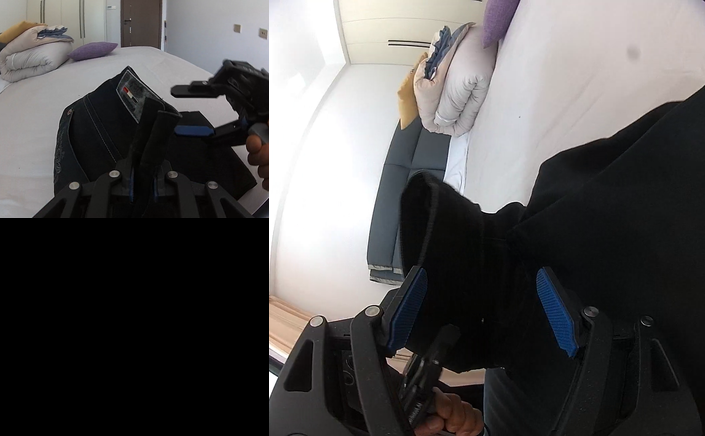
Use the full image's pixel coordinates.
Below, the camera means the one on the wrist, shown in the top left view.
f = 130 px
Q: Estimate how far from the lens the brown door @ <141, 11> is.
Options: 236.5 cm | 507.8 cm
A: 236.5 cm
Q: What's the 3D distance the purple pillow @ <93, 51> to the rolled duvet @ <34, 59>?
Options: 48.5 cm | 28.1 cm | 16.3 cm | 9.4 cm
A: 48.5 cm
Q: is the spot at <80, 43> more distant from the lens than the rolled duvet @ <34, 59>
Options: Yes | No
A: Yes
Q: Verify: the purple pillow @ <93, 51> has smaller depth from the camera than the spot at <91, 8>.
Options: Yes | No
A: Yes
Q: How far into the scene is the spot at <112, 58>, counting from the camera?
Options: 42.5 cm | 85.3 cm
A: 85.3 cm
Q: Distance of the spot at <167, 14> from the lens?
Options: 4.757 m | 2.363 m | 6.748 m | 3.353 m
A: 2.363 m
